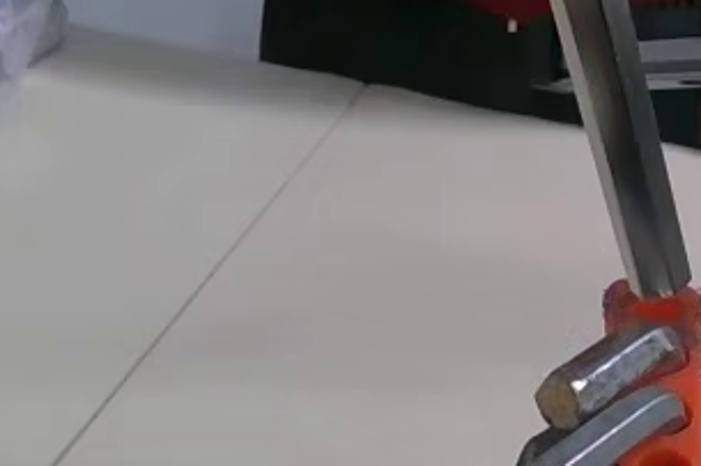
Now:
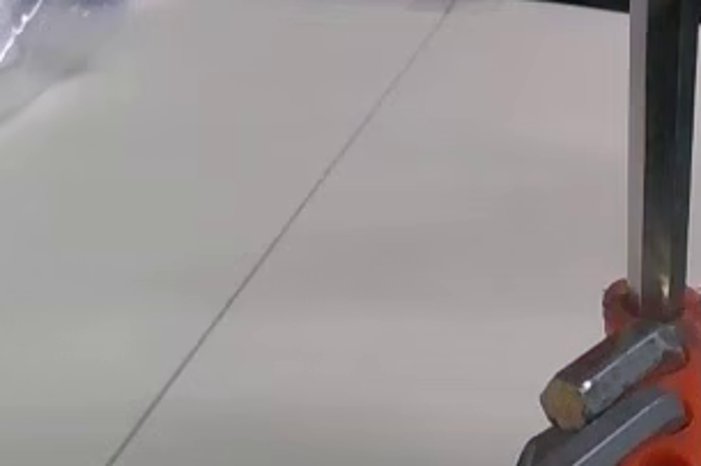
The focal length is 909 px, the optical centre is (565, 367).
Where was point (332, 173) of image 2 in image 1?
[221, 268]
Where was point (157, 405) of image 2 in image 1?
out of view
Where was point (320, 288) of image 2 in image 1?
[201, 389]
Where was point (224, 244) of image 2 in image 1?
[103, 340]
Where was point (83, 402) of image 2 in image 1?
out of view
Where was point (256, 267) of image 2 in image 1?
[135, 366]
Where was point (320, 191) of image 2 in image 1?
[208, 287]
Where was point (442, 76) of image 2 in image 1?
[341, 172]
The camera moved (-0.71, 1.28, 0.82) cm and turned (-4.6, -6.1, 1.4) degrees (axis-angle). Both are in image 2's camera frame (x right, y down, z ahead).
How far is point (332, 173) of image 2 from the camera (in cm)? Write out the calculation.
Match in image 1: (221, 268)
Lens distortion: small
With the camera's turn undone = (221, 268) rotated by (4.6, 6.1, -1.4) degrees = (321, 205)
Shift in y = 205 - 173 = 32 px
Pixels from centre = 205 - 367 = -162 px
Depth = (focal length · move down - pixels from centre · move ahead) / shift = (909 · 1.28 - (-162) · 0.82) / 32 = (1163.52 - (-132.84)) / 32 = 1296.36 / 32 = 40.5 cm
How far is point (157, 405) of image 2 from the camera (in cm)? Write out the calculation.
Match in image 1: out of view, so can't triangulate
Depth by eye ≈ 26.7 cm
